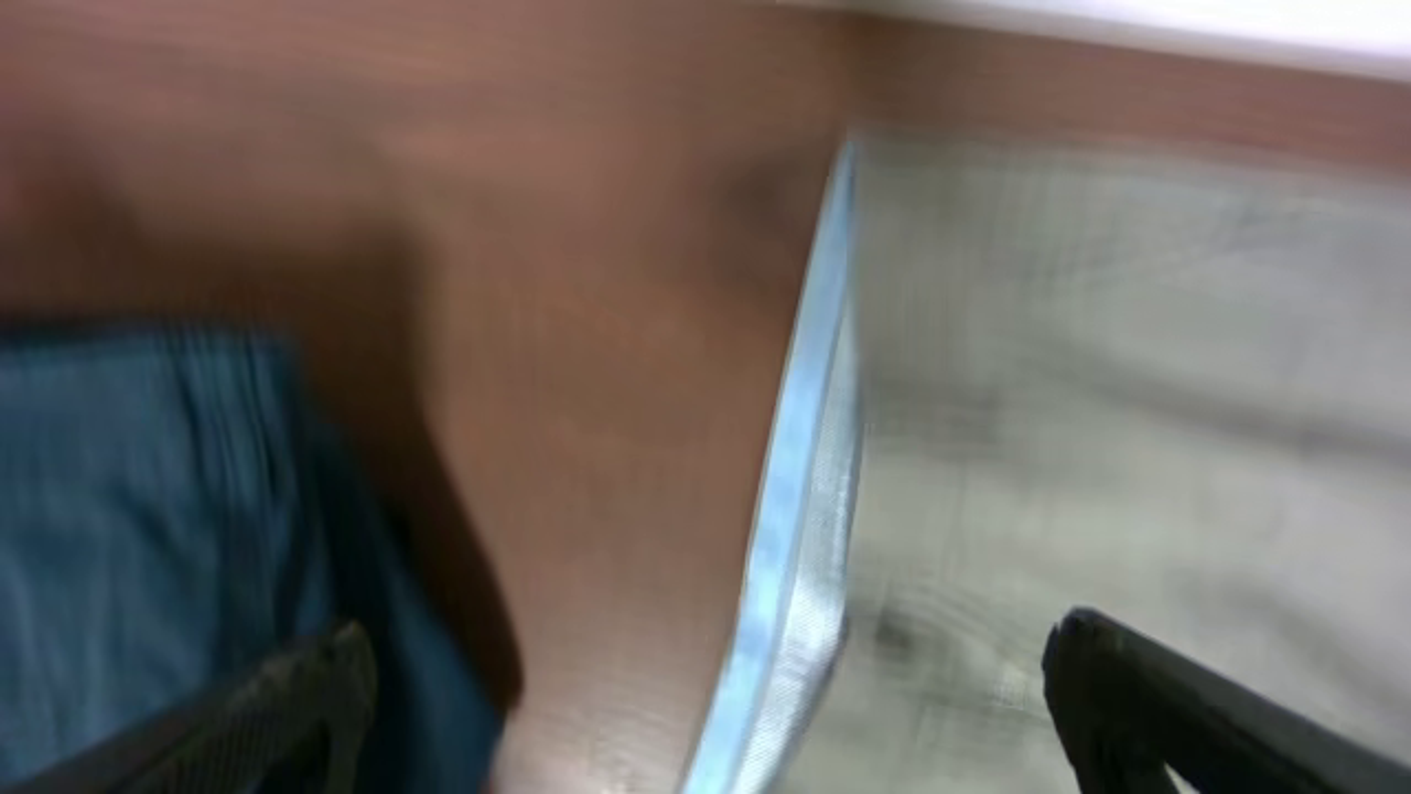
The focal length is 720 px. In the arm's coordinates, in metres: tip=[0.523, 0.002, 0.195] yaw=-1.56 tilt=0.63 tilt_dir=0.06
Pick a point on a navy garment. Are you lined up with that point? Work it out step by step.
Navy garment: pixel (199, 541)
Going straight down, the gripper lands at: (724, 568)
Error right in the image ≈ -0.143 m
Error up in the image ≈ 0.011 m
Image right, in the arm's axes = (cos(yaw), sin(yaw)) = (cos(-1.56), sin(-1.56)) = (0.011, -1.000)
Image up, in the arm's axes = (-sin(yaw), cos(yaw)) = (1.000, 0.011)
Move = error right × image right + error up × image up = -0.143 × (0.011, -1.000) + 0.011 × (1.000, 0.011) = (0.009, 0.143) m
Target = tip + move = (0.523, 0.002) + (0.009, 0.143) = (0.532, 0.145) m
Length of the move = √(0.009² + 0.143²) = 0.143 m
Lined up (within 0.02 m)? 0.143 ≥ 0.02, so no
